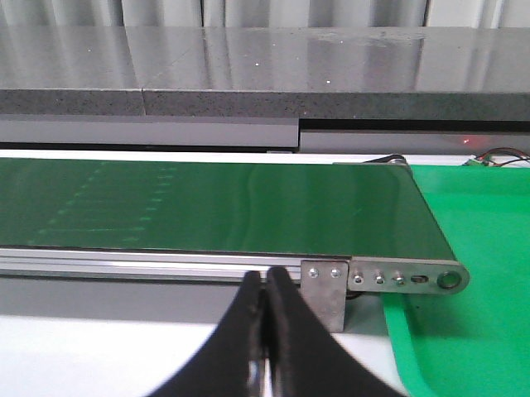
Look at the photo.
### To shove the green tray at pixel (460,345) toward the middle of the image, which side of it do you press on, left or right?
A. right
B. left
A. right

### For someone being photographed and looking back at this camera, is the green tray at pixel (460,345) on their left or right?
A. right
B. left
B. left

